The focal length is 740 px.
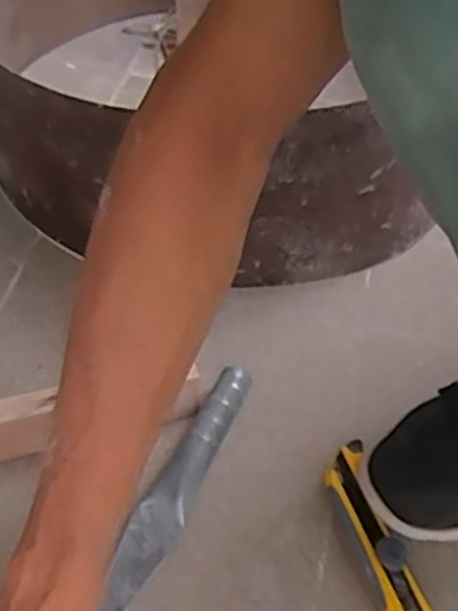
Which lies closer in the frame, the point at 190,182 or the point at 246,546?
the point at 190,182

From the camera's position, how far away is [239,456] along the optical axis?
0.54 meters

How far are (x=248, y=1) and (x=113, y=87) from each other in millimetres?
580

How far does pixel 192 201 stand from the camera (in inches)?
12.96

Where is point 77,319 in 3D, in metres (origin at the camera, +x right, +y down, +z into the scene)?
(-0.071, 0.007, 0.344)

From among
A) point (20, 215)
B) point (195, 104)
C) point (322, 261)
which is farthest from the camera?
point (20, 215)

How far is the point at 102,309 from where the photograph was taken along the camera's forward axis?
33.7cm

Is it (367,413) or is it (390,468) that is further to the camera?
(367,413)

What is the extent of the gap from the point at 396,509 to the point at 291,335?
0.564 ft

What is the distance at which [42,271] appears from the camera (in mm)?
654

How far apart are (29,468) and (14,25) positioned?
1.672ft

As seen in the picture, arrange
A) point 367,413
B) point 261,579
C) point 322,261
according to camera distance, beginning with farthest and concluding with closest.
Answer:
point 322,261
point 367,413
point 261,579

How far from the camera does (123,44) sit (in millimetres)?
875

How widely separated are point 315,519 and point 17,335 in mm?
285

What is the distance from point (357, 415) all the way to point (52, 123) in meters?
0.32

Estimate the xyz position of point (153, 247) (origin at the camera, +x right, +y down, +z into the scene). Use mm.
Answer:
(-34, -26, 330)

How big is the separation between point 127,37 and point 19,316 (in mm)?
422

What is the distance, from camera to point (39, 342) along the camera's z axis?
601 millimetres

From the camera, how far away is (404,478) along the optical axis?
504 millimetres

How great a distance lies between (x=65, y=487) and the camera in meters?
0.34

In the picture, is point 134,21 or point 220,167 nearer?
point 220,167

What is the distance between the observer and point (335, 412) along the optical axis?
22.21 inches

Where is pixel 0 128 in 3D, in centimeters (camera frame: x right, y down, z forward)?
(-19.4, -15.0, 62.4)
